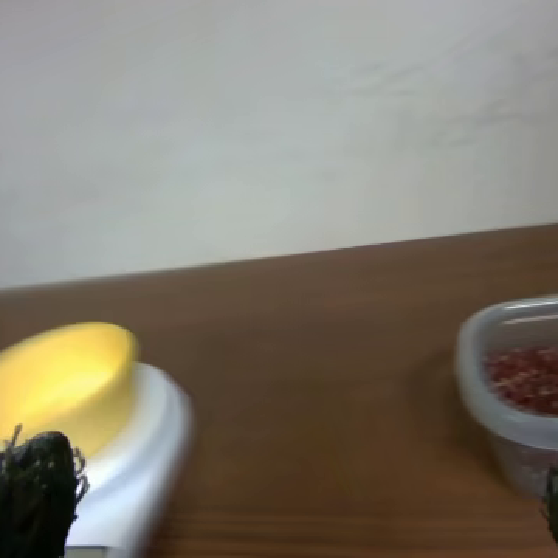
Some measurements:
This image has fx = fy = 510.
Distance, please: fingertips to the small yellow scoop at column 53, row 385. Measure in mm. -> About 355 mm.
